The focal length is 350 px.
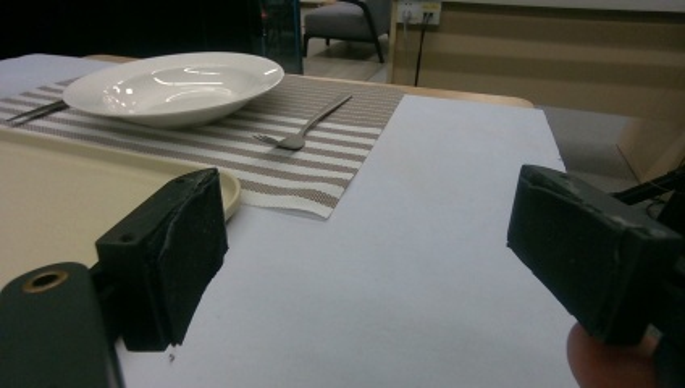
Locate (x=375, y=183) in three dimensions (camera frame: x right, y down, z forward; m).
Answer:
(0.026, -0.009, 0.265)

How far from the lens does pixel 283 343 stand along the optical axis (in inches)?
6.14

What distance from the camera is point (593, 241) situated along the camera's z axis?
72 millimetres

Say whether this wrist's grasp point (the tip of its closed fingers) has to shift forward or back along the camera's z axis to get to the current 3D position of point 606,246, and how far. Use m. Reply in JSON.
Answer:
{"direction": "back", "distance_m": 0.043}

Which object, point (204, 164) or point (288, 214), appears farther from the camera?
point (204, 164)

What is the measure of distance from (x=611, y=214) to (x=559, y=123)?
2.501 metres

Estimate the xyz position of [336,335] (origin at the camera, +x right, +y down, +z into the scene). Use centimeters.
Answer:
(-0.2, 6.4, 15.9)

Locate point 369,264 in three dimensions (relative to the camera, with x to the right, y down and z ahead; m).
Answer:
(0.016, 0.039, 0.195)

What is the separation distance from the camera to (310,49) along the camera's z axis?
3.632 metres

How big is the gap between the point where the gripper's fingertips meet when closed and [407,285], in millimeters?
85

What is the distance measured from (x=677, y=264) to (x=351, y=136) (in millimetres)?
282

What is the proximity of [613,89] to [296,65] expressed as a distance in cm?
155.3

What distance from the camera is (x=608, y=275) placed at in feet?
0.227

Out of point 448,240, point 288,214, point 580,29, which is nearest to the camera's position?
point 448,240

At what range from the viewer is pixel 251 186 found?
0.851ft

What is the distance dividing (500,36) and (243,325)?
1.486 meters

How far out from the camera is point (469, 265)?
0.194m

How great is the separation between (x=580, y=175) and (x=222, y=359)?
6.322ft

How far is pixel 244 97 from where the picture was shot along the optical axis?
32.3 cm

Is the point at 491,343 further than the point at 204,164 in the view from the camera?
No

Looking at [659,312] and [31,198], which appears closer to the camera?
[659,312]

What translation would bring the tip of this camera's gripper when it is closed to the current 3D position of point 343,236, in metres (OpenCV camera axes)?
(-0.008, 0.017, 0.103)

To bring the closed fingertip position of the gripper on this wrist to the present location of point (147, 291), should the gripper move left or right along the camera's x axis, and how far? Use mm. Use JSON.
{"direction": "left", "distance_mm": 46}

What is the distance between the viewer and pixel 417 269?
192 mm

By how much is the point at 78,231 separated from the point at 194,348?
12.1 centimetres

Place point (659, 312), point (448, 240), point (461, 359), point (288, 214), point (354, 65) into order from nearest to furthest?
point (659, 312), point (461, 359), point (448, 240), point (288, 214), point (354, 65)

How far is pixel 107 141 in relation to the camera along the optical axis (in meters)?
0.322
